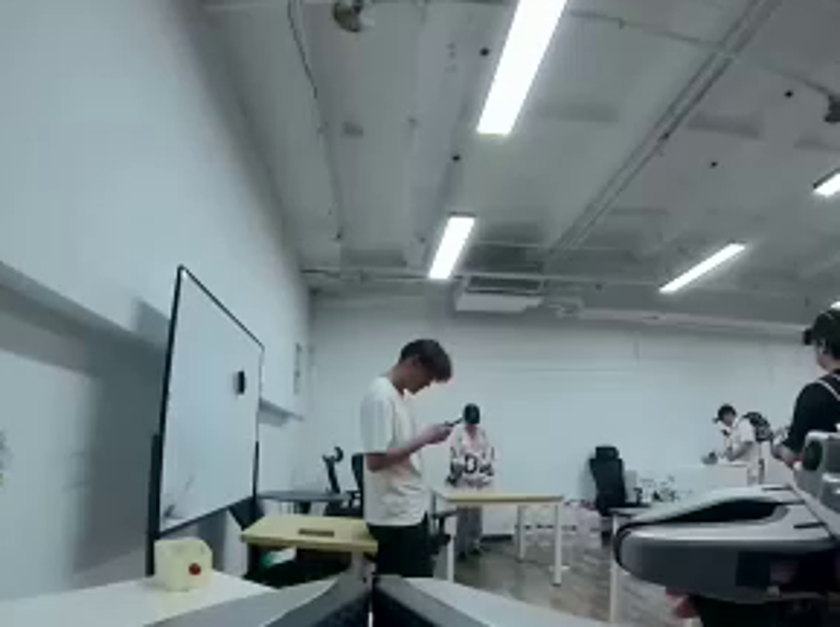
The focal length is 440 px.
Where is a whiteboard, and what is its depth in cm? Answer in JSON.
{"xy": [207, 410], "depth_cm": 178.7}
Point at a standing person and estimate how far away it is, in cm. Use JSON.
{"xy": [402, 454], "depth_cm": 197.7}
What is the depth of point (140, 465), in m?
1.763
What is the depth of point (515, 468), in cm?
531.6
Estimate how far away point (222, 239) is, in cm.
240.7
